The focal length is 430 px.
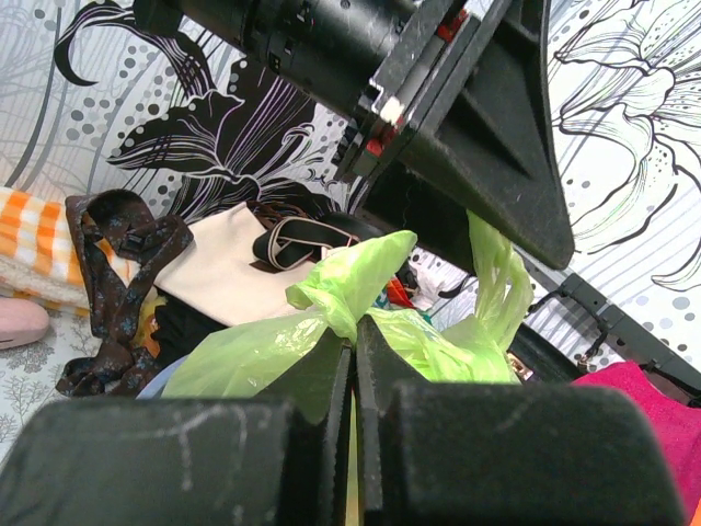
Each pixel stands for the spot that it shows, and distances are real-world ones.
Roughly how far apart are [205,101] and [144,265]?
0.838 ft

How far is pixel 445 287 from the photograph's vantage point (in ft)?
2.61

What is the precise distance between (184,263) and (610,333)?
601 millimetres

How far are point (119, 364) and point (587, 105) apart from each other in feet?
2.55

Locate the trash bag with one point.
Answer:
(246, 353)

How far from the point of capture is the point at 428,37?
134 mm

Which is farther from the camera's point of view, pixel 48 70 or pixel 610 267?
pixel 610 267

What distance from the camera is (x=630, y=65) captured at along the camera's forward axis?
64.8cm

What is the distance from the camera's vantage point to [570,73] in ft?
2.34

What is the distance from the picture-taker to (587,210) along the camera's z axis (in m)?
0.65

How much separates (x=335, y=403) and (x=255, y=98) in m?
0.66

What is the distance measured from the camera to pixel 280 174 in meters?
0.76

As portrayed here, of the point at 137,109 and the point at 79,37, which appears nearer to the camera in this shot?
the point at 79,37

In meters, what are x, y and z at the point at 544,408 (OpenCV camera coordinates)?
(0.015, 0.011, 0.033)

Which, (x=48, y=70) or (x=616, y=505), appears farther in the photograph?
(x=48, y=70)

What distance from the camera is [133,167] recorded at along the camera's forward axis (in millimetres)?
638

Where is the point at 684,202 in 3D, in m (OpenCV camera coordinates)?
(0.443, -0.089, 0.561)

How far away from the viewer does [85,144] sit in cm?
58.9
